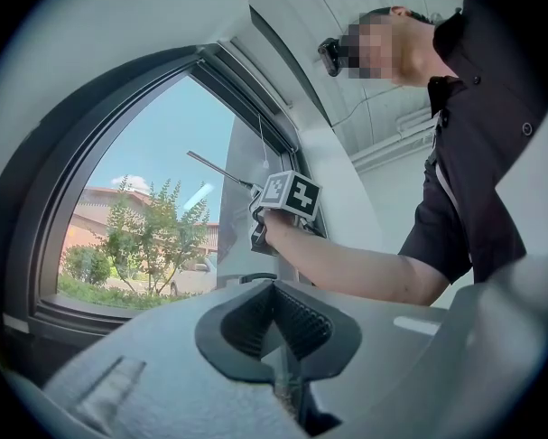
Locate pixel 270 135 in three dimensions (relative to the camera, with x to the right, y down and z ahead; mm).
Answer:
(-17, -443, 640)

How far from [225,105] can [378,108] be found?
2.051 m

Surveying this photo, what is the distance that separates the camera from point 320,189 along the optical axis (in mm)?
220

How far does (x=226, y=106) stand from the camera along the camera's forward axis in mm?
489

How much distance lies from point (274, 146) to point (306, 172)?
0.247m

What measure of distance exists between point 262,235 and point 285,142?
0.632m

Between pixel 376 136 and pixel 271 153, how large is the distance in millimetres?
2098

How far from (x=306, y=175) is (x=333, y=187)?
0.163 meters

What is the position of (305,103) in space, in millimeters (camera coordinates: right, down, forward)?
(278, -993, 934)

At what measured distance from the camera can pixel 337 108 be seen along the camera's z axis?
1.294 m

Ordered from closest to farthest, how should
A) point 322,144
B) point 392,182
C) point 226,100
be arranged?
point 226,100 < point 322,144 < point 392,182

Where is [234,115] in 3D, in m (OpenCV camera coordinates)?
(-0.192, -0.509, 0.546)

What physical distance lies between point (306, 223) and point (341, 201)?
45.4cm

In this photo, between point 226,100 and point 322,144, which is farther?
point 322,144

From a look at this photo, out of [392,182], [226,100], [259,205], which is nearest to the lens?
[259,205]

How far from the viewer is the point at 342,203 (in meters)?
0.582

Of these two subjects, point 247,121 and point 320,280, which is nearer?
point 320,280

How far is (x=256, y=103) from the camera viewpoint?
486 millimetres

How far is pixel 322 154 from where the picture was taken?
0.713 meters

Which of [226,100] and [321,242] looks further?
[226,100]

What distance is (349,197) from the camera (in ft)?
1.860

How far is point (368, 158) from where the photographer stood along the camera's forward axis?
5.499 feet

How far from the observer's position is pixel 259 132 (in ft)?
2.105
